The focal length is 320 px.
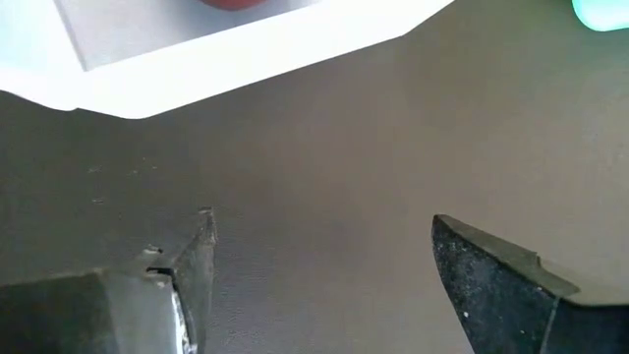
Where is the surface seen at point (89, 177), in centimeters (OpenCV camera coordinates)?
(-10.9, 0.0, 15.3)

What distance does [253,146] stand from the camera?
168mm

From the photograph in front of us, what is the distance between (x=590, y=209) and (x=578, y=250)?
2.8 centimetres

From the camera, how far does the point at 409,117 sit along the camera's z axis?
0.614 ft

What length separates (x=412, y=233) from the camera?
183 mm

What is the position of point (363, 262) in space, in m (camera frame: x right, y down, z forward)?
(0.026, 0.046, 0.177)

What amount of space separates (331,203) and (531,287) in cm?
11.7

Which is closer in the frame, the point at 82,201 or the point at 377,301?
the point at 82,201

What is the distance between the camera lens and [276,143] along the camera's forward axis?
171 millimetres

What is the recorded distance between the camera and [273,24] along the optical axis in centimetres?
11.0

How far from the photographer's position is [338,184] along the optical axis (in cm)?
17.6

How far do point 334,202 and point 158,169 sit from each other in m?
0.09

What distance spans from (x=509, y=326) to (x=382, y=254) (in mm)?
110

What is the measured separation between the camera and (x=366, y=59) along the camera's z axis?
0.603 feet

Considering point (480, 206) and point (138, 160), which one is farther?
point (480, 206)

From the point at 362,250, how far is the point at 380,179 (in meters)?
0.04

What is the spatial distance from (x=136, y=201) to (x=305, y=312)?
4.03 inches

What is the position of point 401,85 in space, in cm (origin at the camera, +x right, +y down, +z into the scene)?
(5.0, -5.5, 18.8)

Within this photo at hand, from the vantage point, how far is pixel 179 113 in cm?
16.2

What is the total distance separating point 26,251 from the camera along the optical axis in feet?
0.48
